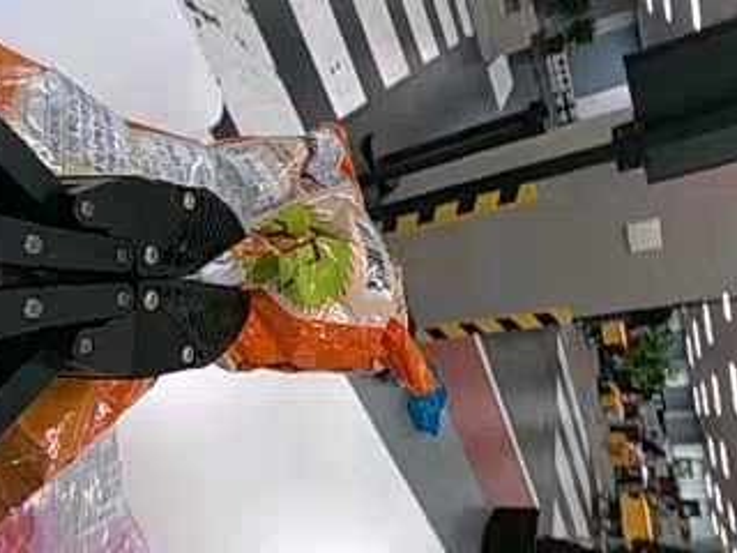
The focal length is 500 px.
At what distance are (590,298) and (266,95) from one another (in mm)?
1593

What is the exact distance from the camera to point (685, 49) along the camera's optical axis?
1119mm

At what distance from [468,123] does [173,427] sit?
4.65 m

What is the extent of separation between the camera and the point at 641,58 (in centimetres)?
117.1

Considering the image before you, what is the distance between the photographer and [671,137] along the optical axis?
1089 millimetres

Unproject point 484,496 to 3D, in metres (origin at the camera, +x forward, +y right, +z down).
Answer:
(3.190, 0.757, 1.428)

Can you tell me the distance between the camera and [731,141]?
1150 mm

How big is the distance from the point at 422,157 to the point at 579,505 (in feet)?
19.40

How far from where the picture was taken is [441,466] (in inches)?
103.98

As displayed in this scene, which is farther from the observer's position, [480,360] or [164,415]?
[480,360]

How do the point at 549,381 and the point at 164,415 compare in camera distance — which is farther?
the point at 549,381

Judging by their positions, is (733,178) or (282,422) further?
(733,178)

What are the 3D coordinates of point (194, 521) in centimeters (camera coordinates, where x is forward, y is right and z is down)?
(42.7, -14.4, 20.5)

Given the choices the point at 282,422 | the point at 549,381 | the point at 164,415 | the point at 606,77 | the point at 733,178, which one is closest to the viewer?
the point at 164,415

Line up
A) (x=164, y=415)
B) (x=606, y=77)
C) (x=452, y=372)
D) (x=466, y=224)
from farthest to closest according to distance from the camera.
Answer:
1. (x=606, y=77)
2. (x=452, y=372)
3. (x=466, y=224)
4. (x=164, y=415)

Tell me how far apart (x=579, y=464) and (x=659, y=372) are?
4.56 m

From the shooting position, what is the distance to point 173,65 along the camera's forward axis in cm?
45.5

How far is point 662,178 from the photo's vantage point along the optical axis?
127.5 cm

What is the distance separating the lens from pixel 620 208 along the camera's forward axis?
1934 millimetres

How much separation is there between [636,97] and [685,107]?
0.11m

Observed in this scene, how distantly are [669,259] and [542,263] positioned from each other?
0.51 metres

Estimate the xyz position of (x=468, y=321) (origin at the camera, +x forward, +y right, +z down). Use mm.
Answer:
(2448, 498, 223)

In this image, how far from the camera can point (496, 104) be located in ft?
19.82
